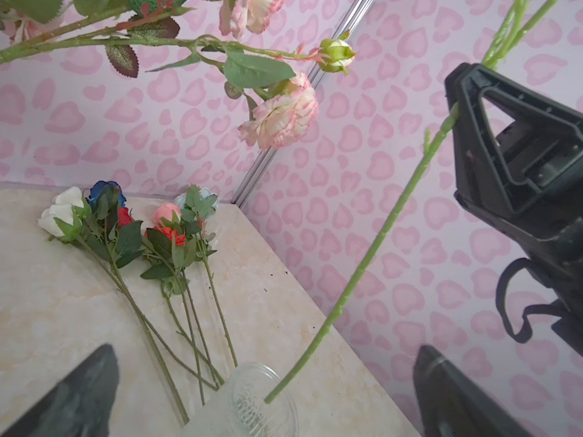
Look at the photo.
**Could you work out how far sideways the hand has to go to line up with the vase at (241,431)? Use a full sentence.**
The off-center distance of the vase at (241,431) from the gripper centerline is 0.5 inches to the left.

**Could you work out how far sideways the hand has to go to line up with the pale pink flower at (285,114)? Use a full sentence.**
The left-right offset of the pale pink flower at (285,114) with respect to the end effector is 0.8 inches to the right.

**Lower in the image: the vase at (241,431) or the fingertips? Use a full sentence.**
In the image, the vase at (241,431) appears lower than the fingertips.

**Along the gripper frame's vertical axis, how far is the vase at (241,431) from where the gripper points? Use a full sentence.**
For the arm to point straight at the vase at (241,431), its up/down shift in the gripper's frame is 6.3 inches down.

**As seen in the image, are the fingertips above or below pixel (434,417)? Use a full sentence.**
The fingertips appear above pixel (434,417) in the image.

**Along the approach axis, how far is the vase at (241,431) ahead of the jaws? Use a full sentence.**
To be level with the vase at (241,431), the gripper must still advance 2.6 inches.

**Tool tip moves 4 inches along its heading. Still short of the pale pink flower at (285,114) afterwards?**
Yes

